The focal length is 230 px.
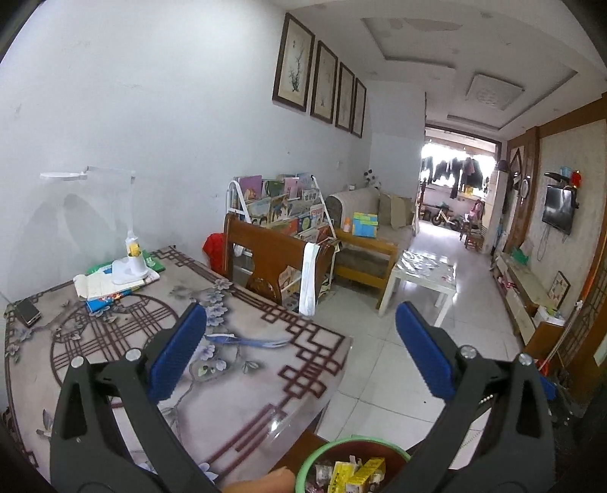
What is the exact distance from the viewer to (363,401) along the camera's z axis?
1.031 meters

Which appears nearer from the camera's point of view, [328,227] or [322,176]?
[328,227]

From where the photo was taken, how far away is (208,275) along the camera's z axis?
0.790 metres

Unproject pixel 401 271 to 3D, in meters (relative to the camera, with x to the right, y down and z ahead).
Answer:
(0.754, 0.256, 1.646)

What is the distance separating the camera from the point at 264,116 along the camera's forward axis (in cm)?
131.6

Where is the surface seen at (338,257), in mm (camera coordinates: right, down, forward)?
(328, 177, 2079)

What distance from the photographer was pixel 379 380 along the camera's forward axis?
1173 millimetres

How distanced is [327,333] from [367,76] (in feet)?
10.418

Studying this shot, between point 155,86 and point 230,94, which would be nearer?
point 155,86

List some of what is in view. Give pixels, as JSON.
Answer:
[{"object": "wall-mounted TV", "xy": [557, 209]}]

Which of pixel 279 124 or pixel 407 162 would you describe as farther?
pixel 407 162

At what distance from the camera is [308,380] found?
42.5 cm

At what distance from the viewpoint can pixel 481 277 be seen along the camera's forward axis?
259.0cm

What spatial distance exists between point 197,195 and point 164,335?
3.685 feet

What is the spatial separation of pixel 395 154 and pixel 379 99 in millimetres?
889

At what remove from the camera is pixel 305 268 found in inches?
25.37

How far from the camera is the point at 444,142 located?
14.674 ft

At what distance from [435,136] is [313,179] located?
4484mm
